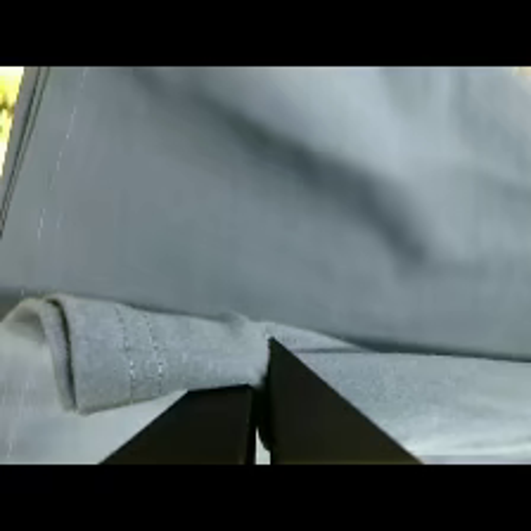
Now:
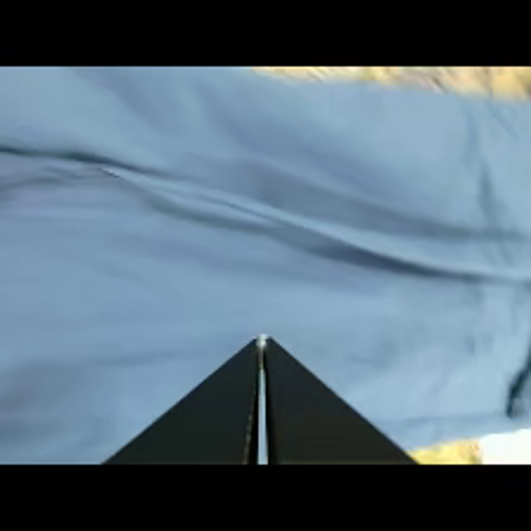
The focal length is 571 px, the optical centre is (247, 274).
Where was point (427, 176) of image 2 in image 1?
out of view
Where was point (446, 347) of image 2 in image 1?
out of view
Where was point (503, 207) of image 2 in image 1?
out of view
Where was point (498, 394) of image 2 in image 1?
out of view
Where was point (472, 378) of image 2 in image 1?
out of view
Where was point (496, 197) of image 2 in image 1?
out of view
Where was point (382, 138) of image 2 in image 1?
out of view
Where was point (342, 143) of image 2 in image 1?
out of view
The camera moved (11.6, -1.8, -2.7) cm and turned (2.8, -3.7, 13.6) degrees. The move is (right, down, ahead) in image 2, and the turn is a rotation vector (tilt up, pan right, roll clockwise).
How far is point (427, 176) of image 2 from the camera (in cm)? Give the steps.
Same point in image 1: out of view, so can't triangulate
Depth: about 32.9 cm
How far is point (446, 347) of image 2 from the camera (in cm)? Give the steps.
Same point in image 1: out of view, so can't triangulate
Depth: about 36.9 cm
